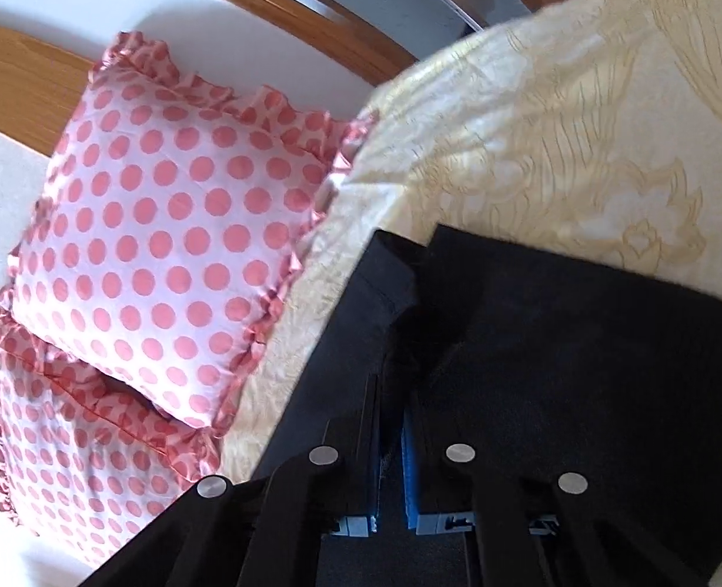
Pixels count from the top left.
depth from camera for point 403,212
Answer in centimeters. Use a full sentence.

The camera sees point 403,212 at a depth of 23.1 cm.

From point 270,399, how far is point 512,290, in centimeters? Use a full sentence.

A straight line from point 270,399 to point 512,290 would be 24.3 cm long.

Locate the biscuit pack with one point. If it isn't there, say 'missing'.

missing

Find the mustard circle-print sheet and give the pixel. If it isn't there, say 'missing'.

missing

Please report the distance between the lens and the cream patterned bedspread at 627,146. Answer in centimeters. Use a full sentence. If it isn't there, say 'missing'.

Looking through the camera, the cream patterned bedspread at 627,146 is about 10.5 cm away.

